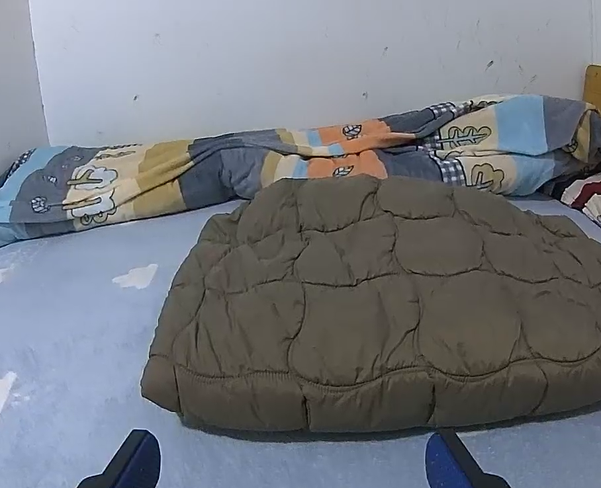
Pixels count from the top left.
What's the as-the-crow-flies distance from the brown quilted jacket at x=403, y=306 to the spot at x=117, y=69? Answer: About 49.2 in, straight-line.
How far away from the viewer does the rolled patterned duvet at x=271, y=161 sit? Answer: Maybe 32.9 in.
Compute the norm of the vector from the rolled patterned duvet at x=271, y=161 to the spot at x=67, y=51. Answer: ~36.3 in
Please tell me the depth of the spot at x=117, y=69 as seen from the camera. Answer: Roughly 45.5 in from the viewpoint.
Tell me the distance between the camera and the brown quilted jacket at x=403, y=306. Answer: About 12.4 in from the camera.
